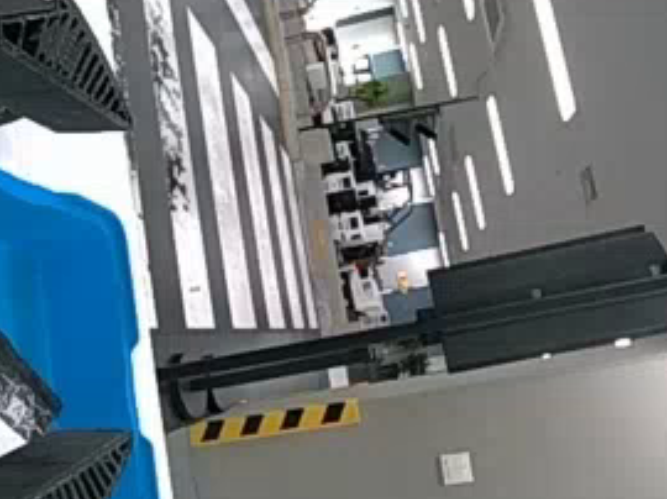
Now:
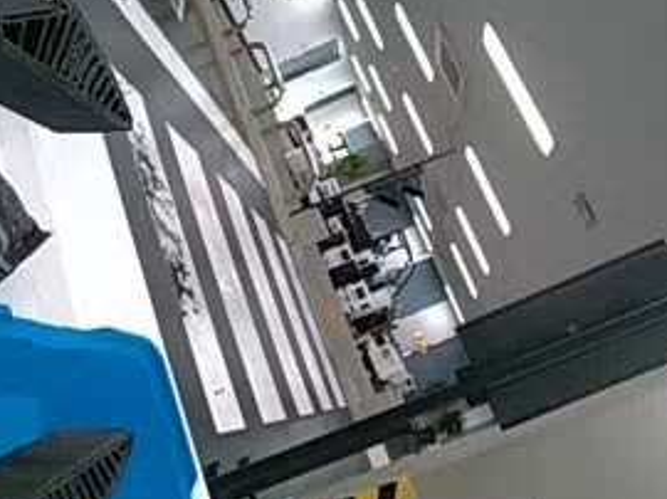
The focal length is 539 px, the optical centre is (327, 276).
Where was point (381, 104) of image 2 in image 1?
[415, 34]
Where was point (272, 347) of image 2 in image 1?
[256, 257]
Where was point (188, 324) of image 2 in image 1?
[176, 219]
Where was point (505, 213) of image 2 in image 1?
[511, 172]
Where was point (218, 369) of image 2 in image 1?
[198, 268]
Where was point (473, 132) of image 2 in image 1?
[499, 82]
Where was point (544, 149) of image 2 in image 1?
[565, 114]
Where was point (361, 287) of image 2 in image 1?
[356, 218]
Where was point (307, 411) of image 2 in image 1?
[278, 325]
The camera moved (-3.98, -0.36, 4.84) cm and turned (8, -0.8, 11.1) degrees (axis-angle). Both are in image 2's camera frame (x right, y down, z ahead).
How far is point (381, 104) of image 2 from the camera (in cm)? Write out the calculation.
Match in image 1: (415, 34)
Lens distortion: small
With the camera's turn undone = (415, 34) rotated by (-8, 0.8, -11.1) degrees = (379, 107)
Disparity in y = 107 - 104 = 3 px, too small to triangulate
Estimated depth ≈ 820.4 cm
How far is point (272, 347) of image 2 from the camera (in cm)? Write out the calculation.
Match in image 1: (256, 257)
Lens distortion: small
With the camera's turn undone = (256, 257) rotated by (-8, 0.8, -11.1) degrees = (268, 345)
Disparity in x = 268 - 272 = -4 px, too small to triangulate
Estimated depth ≈ 414.8 cm
